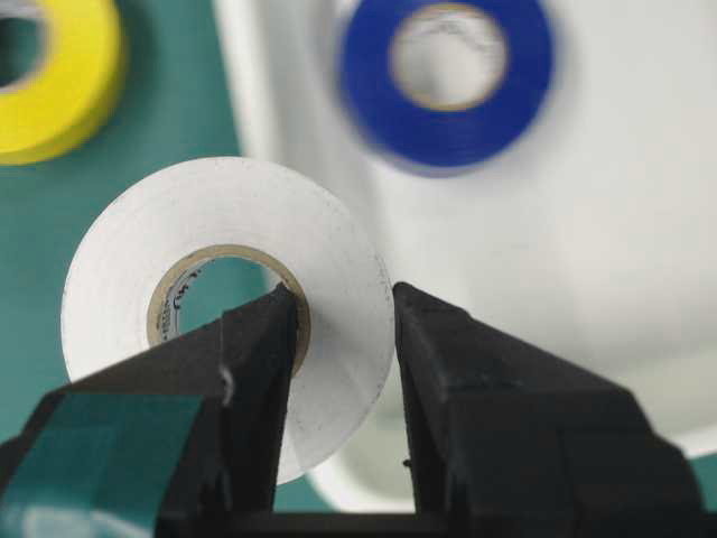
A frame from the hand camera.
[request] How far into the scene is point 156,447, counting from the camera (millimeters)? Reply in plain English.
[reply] Along the camera's viewing axis, point 156,447 is 79 millimeters out.
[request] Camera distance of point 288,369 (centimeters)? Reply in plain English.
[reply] Along the camera's viewing axis, point 288,369 is 14.4 centimeters out.
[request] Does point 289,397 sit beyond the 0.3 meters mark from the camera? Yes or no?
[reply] no
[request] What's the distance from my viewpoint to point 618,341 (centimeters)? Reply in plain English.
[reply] The distance from the camera to point 618,341 is 26.3 centimeters.
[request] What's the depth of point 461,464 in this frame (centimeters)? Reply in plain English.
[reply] Point 461,464 lies at roughly 8.3 centimeters from the camera.
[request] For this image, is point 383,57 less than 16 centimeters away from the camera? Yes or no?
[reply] no
